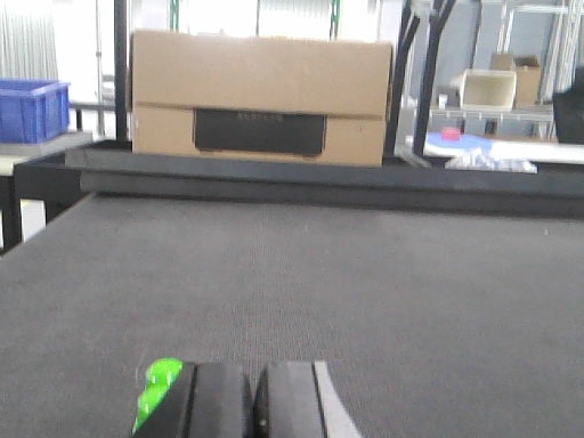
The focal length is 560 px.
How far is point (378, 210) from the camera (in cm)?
100.1
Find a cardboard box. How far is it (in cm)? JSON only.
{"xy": [288, 99], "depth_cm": 97.7}
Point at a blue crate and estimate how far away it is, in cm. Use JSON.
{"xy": [26, 111], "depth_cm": 149.8}
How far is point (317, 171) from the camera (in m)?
0.99
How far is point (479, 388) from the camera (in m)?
0.45
